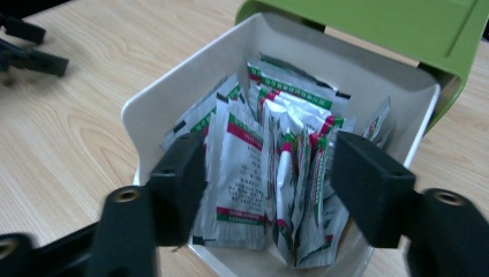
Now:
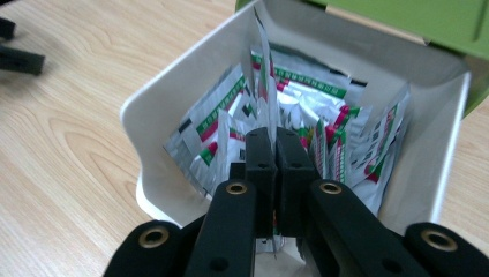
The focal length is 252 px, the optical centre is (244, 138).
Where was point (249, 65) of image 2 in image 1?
[246, 75]
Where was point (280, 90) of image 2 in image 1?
[271, 99]
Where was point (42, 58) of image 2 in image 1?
[66, 61]
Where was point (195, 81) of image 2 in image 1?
[192, 87]
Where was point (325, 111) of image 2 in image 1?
[311, 120]
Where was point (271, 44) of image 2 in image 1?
[265, 57]
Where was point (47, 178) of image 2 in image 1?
[62, 168]
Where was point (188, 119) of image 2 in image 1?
[183, 121]
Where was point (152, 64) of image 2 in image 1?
[163, 70]
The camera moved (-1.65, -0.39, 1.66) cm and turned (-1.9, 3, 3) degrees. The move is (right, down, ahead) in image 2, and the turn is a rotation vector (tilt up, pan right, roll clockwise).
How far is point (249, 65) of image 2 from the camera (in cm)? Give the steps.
Same point in image 1: (246, 75)
Lens distortion: small
Corrected for the turn = (246, 75) rotated by (1.9, -3, -3) degrees = (229, 66)
Shift in x = 229 − 249 = -20 px
Pixels from centre = 229 − 244 = -15 px
Depth = (focal length × move right − pixels from centre × move ahead) / shift = (252 × (-1.65) − (-15) × 1.66) / (-20) = (-415.8 − (-24.9)) / (-20) = -390.9 / (-20) = 19.5 cm
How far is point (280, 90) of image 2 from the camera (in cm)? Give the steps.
Same point in image 1: (271, 99)
Lens distortion: small
Corrected for the turn = (271, 99) rotated by (1.9, -3, -3) degrees = (256, 90)
Shift in x = 256 − 280 = -24 px
Pixels from centre = 256 − 244 = 12 px
Depth = (focal length × move right − pixels from centre × move ahead) / shift = (252 × (-1.65) − 12 × 1.66) / (-24) = (-415.8 − 19.92) / (-24) = -435.72 / (-24) = 18.2 cm
